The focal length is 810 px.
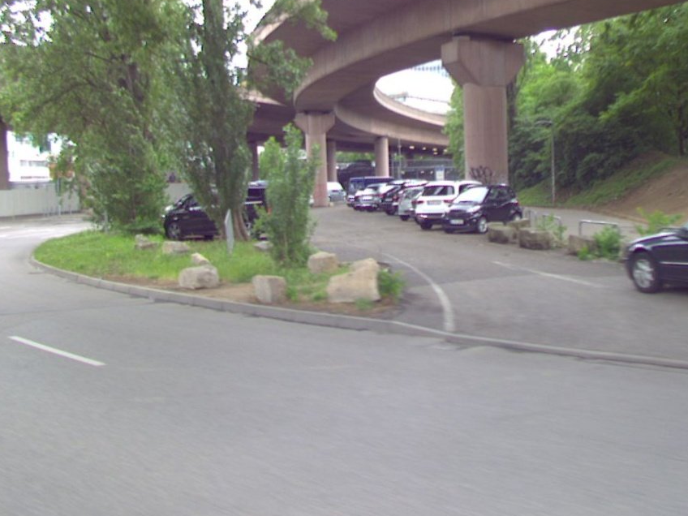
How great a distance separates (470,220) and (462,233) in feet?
4.13

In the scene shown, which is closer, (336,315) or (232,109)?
(336,315)

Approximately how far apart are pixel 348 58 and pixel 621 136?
16.4 meters

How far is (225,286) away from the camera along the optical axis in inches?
644

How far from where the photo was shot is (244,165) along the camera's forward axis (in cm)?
2167

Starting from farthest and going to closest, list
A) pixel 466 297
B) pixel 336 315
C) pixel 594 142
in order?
pixel 594 142, pixel 466 297, pixel 336 315

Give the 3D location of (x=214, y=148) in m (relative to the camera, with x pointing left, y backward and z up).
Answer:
(3.46, -21.54, 2.86)

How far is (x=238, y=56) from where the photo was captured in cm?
2120

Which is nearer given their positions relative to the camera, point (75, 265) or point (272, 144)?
point (272, 144)

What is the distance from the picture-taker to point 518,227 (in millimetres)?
24720

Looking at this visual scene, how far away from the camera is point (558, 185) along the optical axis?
4539 centimetres

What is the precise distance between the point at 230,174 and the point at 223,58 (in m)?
3.00

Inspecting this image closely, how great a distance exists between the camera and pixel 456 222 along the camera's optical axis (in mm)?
25890

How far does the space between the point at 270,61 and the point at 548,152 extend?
27.0 meters

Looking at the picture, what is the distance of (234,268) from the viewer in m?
17.8

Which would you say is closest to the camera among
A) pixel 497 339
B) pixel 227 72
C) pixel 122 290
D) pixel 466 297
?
pixel 497 339

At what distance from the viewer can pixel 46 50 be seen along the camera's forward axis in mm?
30418

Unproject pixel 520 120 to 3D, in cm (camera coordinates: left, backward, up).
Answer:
(-1186, -5397, 901)

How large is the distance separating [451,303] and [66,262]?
50.5 feet

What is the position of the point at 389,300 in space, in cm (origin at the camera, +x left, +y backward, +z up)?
(-73, -1287, -65)

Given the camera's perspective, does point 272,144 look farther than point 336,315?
Yes

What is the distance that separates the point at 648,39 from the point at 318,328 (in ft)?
122

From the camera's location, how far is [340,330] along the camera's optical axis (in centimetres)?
1098
